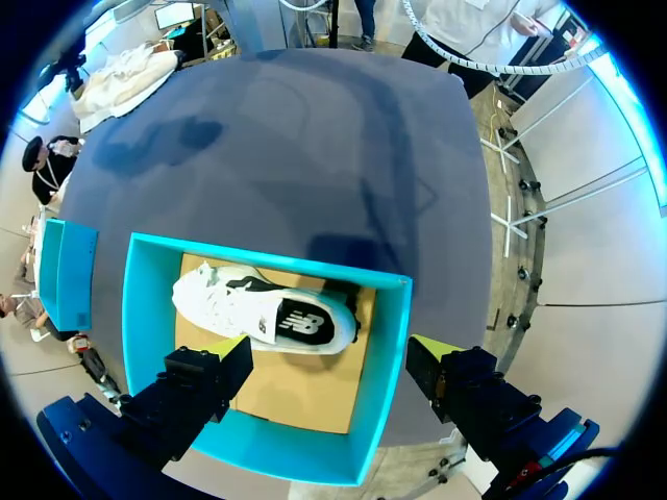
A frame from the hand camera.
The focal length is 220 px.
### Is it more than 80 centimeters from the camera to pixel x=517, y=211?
yes

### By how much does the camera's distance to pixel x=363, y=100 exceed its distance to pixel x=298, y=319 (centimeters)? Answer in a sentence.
I'd say 10.8 centimeters.

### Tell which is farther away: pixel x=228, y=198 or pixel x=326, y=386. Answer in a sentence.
That's pixel x=228, y=198.

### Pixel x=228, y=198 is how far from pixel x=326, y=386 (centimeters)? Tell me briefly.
Somewhere around 37.7 centimeters.

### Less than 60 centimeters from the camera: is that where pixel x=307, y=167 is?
yes

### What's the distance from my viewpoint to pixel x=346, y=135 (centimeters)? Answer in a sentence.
I'd say 38.9 centimeters.

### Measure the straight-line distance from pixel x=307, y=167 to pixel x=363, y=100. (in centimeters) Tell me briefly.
~22.2 centimeters

